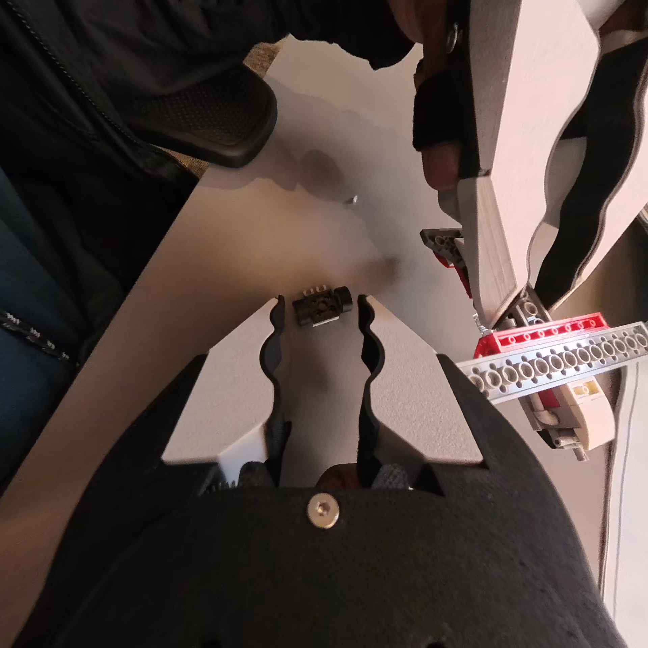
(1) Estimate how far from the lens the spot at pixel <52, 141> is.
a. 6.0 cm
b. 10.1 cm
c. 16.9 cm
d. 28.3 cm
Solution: c
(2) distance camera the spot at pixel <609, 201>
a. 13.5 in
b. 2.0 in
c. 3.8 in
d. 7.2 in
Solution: c
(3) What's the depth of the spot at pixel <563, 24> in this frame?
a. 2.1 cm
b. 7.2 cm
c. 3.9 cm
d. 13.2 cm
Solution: b
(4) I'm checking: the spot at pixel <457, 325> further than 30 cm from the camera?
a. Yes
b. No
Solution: b
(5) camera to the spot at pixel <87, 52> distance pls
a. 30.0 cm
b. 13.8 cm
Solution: b
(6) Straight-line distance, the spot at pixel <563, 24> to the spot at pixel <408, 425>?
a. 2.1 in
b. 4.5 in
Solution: b
